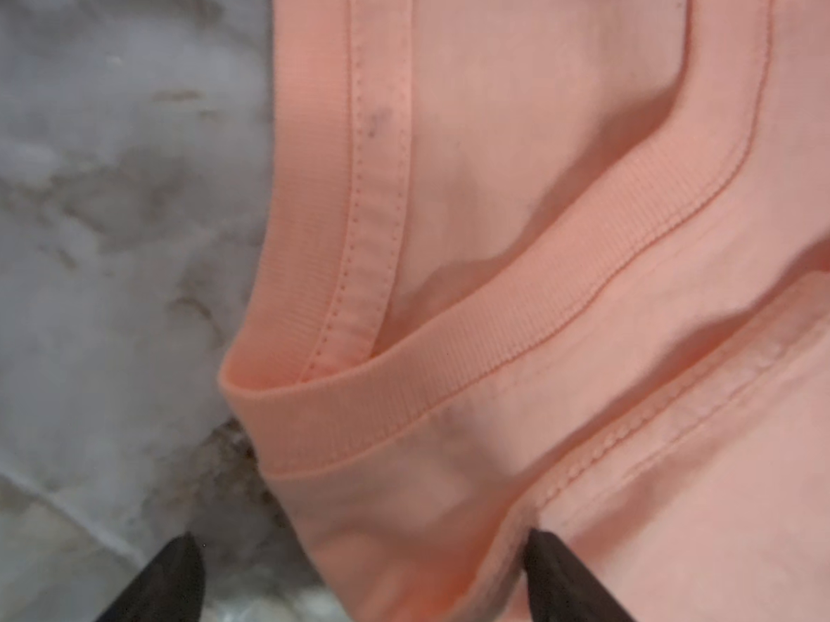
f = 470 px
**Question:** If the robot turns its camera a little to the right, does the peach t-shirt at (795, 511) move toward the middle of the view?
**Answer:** yes

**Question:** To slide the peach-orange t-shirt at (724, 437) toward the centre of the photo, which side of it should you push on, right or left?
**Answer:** right

